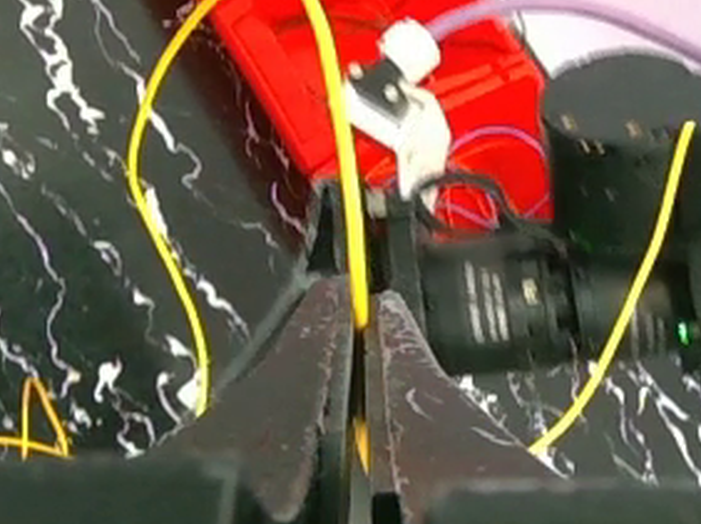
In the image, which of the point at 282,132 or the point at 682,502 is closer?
the point at 682,502

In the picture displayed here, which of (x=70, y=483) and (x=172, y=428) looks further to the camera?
(x=172, y=428)

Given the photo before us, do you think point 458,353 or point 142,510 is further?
point 458,353

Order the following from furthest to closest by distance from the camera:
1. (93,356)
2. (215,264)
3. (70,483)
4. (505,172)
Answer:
(505,172) → (215,264) → (93,356) → (70,483)

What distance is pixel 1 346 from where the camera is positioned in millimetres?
493

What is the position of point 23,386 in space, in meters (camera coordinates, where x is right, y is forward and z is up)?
(-0.162, 0.491, -0.061)

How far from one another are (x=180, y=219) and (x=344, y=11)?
0.709ft

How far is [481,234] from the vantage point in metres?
0.38

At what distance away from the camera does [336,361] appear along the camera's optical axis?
112mm

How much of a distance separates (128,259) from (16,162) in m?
0.08

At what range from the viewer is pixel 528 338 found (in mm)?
370

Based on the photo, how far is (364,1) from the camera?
0.69 m

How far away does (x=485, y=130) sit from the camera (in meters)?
0.67

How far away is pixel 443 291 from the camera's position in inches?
14.75

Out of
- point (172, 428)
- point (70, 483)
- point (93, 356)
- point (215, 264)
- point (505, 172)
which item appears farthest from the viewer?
point (505, 172)

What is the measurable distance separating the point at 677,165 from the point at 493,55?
374 millimetres

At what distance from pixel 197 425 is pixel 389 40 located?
32.8 cm

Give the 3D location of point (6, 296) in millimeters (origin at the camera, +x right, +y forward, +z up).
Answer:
(-176, 504, -17)

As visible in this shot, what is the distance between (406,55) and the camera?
1.308 ft

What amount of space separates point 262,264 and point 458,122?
6.60 inches

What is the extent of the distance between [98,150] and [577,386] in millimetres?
361

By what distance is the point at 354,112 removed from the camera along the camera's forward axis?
40.9 cm

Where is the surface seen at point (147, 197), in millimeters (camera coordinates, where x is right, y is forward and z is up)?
(-117, 565, 38)
